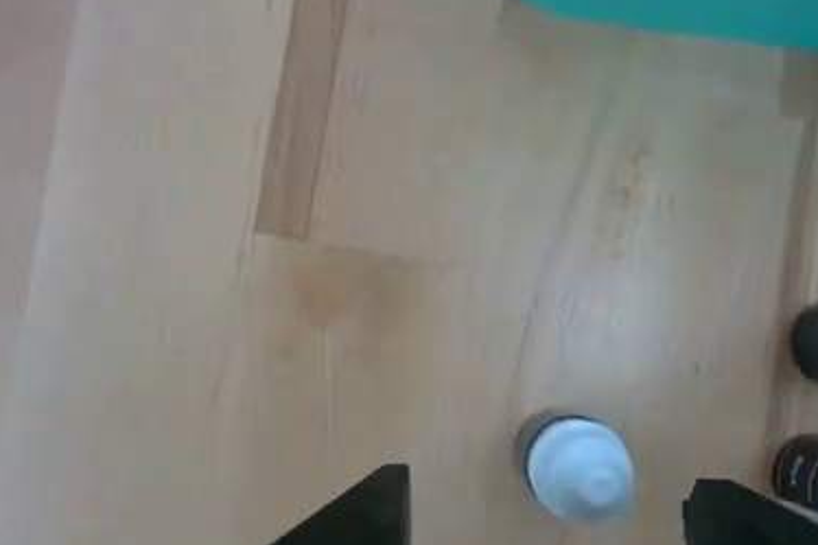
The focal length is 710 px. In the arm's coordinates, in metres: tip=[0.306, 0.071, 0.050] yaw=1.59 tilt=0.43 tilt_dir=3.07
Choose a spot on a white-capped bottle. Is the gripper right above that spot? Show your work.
White-capped bottle: at (576, 462)
Where the gripper would land: (553, 497)
Error right in the image: about 0.004 m
Error up in the image: about 0.006 m
Image right, in the arm's axes = (cos(yaw), sin(yaw)) = (cos(1.59), sin(1.59)) = (-0.019, 1.000)
Image up, in the arm's axes = (-sin(yaw), cos(yaw)) = (-1.000, -0.019)
Move = error right * image right + error up * image up = 0.004 * (-0.019, 1.000) + 0.006 * (-1.000, -0.019) = (-0.006, 0.004) m
Goal = tip + move = (0.306, 0.071) + (-0.006, 0.004) = (0.300, 0.075) m
Length of the move = sqrt((-0.006)^2 + 0.004^2) = 0.007 m
Lined up (within 0.02 m)? 0.007 < 0.02, so yes
